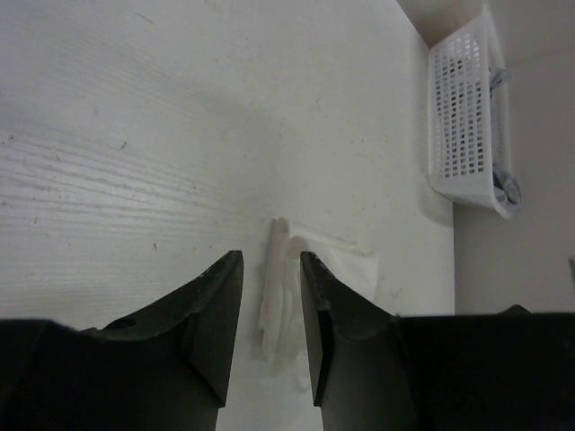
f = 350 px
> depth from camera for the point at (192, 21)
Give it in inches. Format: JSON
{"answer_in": 10.0}
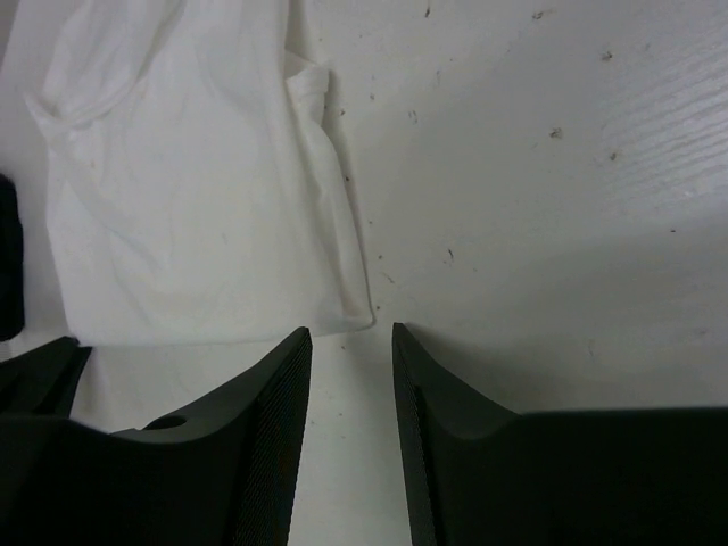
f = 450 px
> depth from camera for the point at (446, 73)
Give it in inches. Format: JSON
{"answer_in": 5.1}
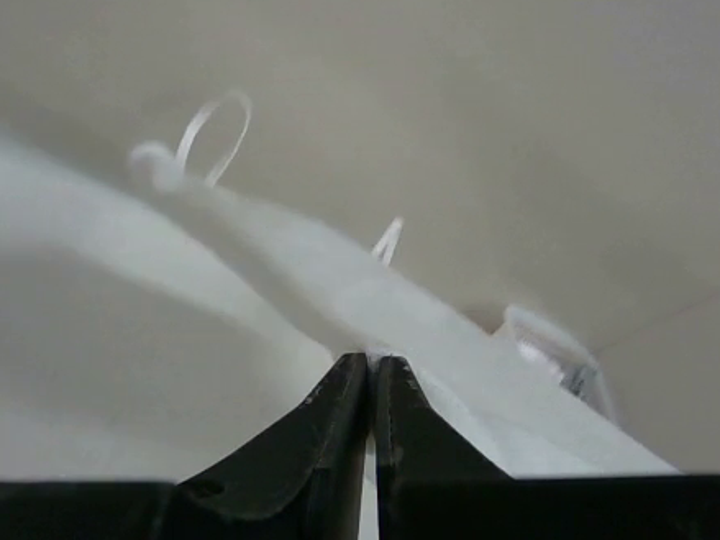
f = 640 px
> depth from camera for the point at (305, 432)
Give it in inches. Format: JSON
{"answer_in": 3.8}
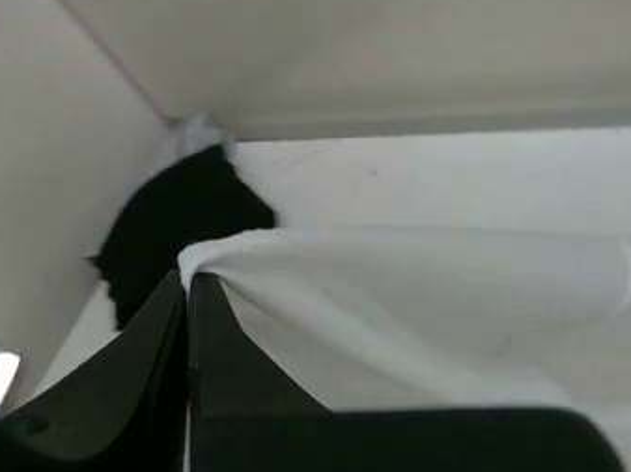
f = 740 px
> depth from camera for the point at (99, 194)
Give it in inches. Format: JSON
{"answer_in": 36.2}
